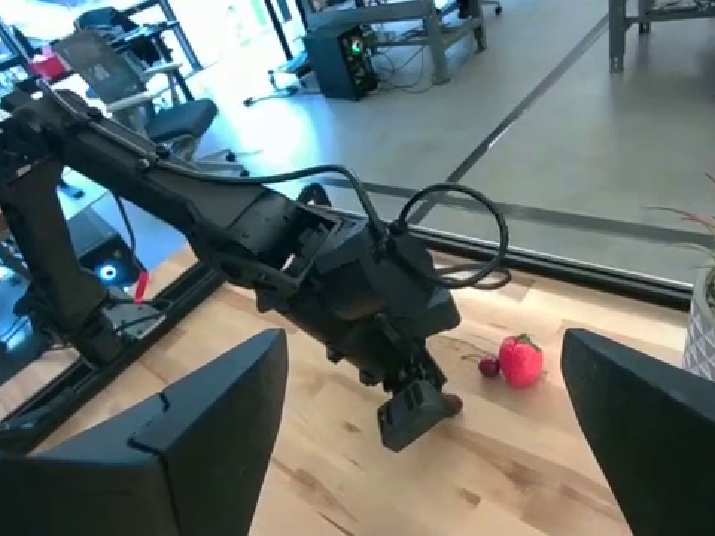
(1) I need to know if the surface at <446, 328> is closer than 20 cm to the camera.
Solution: No.
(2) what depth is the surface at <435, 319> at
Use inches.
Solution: Around 16.3 in.
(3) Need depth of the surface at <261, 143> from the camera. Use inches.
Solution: Around 149.1 in.
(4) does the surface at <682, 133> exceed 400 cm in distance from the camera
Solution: No.
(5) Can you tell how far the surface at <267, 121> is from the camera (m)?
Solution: Around 4.141 m.
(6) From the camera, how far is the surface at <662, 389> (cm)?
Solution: Around 7.2 cm.
